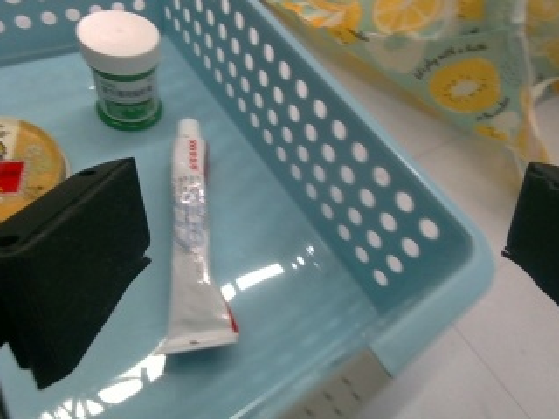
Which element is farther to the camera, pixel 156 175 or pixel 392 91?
pixel 392 91

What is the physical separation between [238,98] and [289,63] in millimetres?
61

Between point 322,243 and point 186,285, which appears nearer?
point 186,285

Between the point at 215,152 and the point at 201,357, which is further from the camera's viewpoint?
the point at 215,152

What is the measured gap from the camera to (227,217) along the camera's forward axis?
215 mm

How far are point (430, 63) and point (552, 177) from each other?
0.202 m

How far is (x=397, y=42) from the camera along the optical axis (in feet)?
0.827

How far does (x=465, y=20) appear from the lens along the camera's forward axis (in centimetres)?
22.5

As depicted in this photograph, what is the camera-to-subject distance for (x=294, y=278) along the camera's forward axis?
0.200 m

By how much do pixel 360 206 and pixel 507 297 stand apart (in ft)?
0.392

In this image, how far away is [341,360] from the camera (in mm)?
105

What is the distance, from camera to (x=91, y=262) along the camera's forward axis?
7.1 centimetres

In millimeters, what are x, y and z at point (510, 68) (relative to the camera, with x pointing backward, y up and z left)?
(-224, 87, -143)

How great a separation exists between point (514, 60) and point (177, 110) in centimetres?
21.4

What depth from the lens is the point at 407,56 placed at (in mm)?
253

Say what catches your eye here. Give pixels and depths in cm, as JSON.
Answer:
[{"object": "white tube", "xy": [193, 236], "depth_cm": 18.0}, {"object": "small white-capped green jar", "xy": [119, 70], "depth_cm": 19.9}, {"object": "basket wall", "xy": [351, 201], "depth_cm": 18.1}]

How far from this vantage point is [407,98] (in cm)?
30.4

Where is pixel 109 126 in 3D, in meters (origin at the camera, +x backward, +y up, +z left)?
(-0.236, 0.050, 0.103)
